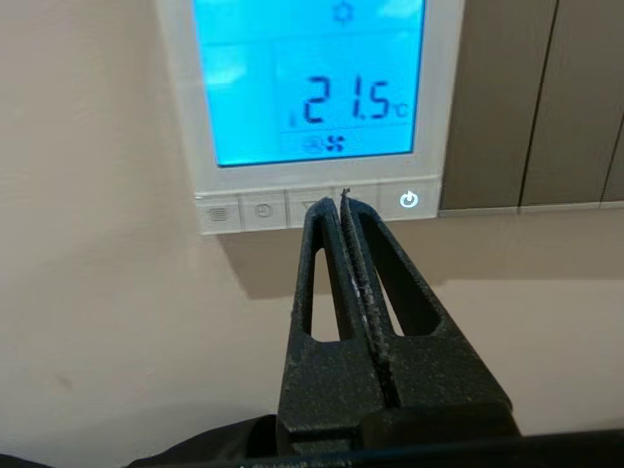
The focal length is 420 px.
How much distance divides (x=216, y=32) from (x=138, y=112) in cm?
4.5

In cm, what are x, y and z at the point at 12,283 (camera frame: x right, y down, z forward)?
(-12.9, 2.1, 16.9)

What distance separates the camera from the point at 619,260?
186 mm

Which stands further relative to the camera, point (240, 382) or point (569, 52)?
point (240, 382)

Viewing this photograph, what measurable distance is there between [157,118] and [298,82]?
0.052 meters

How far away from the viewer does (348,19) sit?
0.376 ft

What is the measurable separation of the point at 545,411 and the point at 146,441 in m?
0.218

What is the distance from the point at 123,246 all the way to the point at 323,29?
4.39 inches

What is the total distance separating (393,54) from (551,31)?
4.6cm

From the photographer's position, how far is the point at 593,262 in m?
0.185

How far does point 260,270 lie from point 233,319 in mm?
30

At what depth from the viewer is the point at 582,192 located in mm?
148

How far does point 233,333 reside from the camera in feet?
0.626

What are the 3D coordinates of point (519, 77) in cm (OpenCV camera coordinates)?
(6.2, -4.7, 13.0)

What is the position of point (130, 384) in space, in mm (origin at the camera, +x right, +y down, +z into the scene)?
(-91, 76, 203)

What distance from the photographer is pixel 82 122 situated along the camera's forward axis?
139 millimetres

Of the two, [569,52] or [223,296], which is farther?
[223,296]

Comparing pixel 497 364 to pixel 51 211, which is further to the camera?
pixel 497 364

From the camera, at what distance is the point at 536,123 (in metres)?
0.136

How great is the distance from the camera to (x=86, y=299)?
176 millimetres

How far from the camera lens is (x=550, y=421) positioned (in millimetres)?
236
